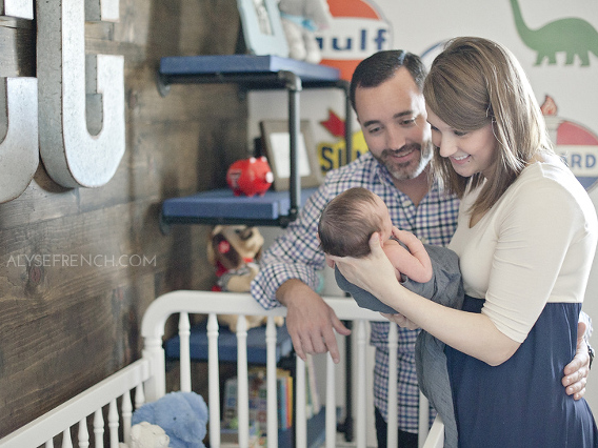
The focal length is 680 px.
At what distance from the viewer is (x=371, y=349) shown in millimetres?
2361

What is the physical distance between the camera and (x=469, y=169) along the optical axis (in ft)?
3.71

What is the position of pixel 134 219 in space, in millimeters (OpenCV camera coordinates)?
(-406, -12, 1666)

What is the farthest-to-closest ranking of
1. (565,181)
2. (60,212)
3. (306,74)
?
(306,74) > (60,212) > (565,181)

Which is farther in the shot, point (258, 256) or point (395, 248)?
point (258, 256)

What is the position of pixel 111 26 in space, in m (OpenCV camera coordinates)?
(-0.43, -0.45, 1.53)

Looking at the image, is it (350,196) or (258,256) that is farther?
(258,256)

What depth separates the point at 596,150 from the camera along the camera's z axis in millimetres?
2159

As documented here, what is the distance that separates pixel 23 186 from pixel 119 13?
57 cm

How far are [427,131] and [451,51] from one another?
44 centimetres

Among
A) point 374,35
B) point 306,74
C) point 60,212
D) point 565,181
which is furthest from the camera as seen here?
point 374,35

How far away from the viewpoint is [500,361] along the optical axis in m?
1.07

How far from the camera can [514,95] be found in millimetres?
1040

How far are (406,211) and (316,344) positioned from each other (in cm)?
38

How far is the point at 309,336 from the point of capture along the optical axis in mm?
1400

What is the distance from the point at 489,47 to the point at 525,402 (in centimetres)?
57

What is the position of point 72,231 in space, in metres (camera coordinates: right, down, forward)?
(-0.47, 0.02, 1.40)

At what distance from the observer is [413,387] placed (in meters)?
1.59

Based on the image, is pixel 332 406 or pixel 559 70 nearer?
pixel 332 406

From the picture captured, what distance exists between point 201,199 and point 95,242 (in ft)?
1.28

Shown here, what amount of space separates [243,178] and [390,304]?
2.84ft

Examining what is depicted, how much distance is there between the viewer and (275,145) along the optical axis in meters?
2.12

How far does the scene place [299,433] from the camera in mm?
1527
